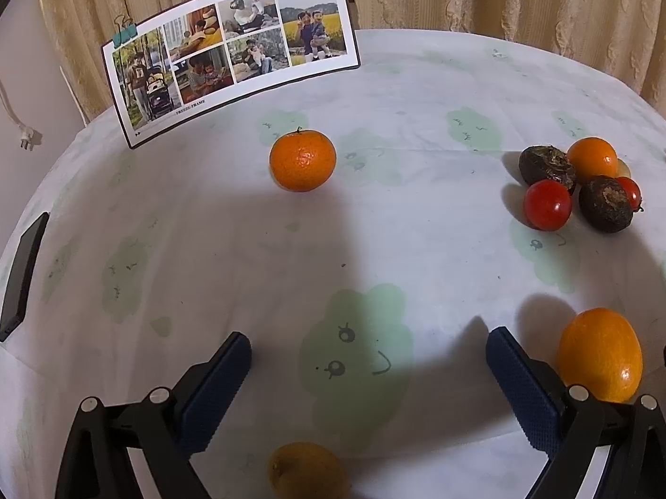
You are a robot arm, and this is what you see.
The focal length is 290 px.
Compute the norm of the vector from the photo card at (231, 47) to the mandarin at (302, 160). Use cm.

approx. 22.1 centimetres

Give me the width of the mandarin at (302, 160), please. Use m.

approx. 0.040 metres

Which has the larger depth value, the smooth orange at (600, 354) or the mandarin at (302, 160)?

the mandarin

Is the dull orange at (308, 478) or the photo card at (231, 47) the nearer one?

the dull orange

